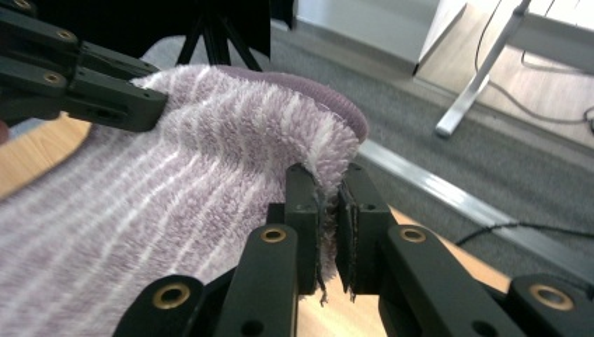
- Could you check which is nearer to the camera, the spot at pixel [554, 230] or the spot at pixel [209, 34]? Reply in plain English.
- Closer: the spot at pixel [554, 230]
- What's the range from the camera to the spot at pixel [544, 214]? Reply in plain English.
- It's 109.6 centimeters away.
- From the camera, how far is the spot at pixel [510, 216]? Reply in plain English.
- The camera is 108.7 centimeters from the spot at pixel [510, 216].
- From where this photo was taken, how far away is the spot at pixel [317, 30]? Reply in plain English.
- The camera is 167.1 centimeters from the spot at pixel [317, 30].
- Depth-wise, which is further back, the spot at pixel [413, 25] or the spot at pixel [441, 207]? Reply in plain English.
- The spot at pixel [413, 25] is more distant.
- Could you tell me how far apart the spot at pixel [441, 207] and the spot at pixel [413, 25] really are? Reply in plain English.
- That's roughly 83.4 centimeters.
- How far apart are the spot at pixel [554, 230] and the spot at pixel [209, 34] in real space, point to point? Reply in plain English.
- I'd say 157.3 centimeters.
